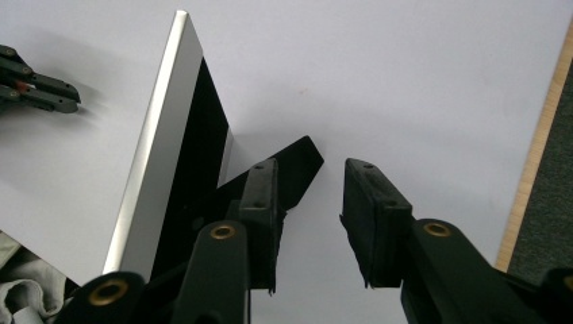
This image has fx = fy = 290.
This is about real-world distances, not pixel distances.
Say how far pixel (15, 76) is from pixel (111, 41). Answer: 10.4 cm
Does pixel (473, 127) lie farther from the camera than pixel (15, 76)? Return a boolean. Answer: False
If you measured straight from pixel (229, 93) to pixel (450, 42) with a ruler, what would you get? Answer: 22.0 cm
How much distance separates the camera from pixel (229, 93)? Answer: 30.1 cm
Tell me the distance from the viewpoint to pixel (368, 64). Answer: 28.3 cm
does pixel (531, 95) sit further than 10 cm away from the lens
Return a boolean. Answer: True
